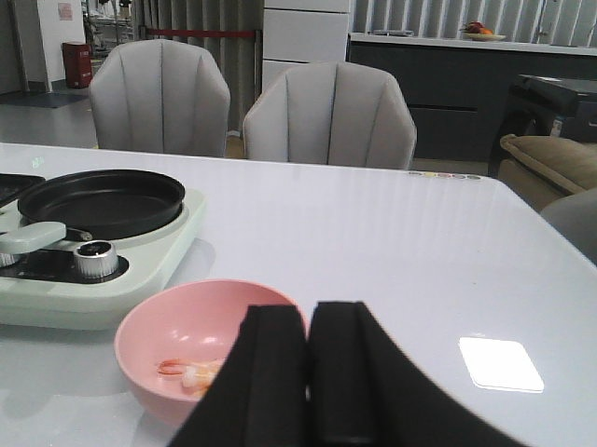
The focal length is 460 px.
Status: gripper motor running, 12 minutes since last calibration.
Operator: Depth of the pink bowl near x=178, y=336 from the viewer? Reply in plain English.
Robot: I'd say 365 mm.
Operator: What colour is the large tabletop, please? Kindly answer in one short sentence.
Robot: The tabletop is white.
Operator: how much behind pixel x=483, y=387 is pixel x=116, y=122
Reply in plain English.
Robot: Roughly 1287 mm farther from the camera.
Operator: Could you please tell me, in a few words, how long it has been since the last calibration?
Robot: 12 minutes
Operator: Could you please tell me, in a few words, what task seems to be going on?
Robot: Cooking or preparing food
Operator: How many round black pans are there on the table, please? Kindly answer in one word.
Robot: One
